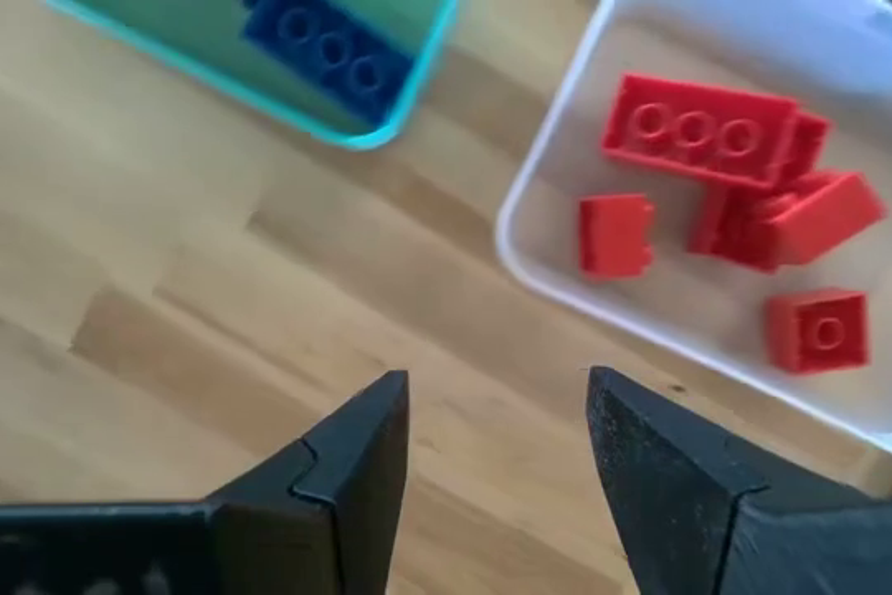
Prompt: Taking error as where the robot ended minus where it should be, in image x increasing rightward: if it should be at the red block at (x=815, y=319) but ended at the blue block at (x=308, y=33), is the error negative or positive?
Response: negative

Prompt: If the blue block at (x=308, y=33) and the red block at (x=815, y=319) traded places, would the red block at (x=815, y=319) end up to the left or right of the blue block at (x=308, y=33)?
Response: left

Prompt: If I push the teal bin at (x=180, y=30) from its right side, will it move toward the centre or away from the centre of the photo?
Response: away from the centre

